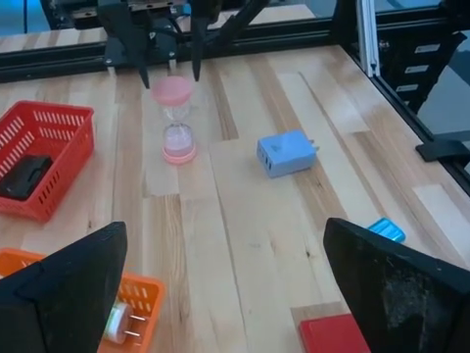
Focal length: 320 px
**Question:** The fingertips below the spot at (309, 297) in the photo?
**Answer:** no

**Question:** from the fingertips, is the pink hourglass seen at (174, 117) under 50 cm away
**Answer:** yes

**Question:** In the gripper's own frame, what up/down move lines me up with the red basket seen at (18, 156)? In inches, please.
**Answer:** down: 2.3 in

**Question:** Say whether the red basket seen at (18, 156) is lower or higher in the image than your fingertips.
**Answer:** higher

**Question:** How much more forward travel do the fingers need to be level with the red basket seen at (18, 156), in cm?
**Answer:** 30.5 cm

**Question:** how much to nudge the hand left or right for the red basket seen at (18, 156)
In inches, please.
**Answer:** left: 10.0 in

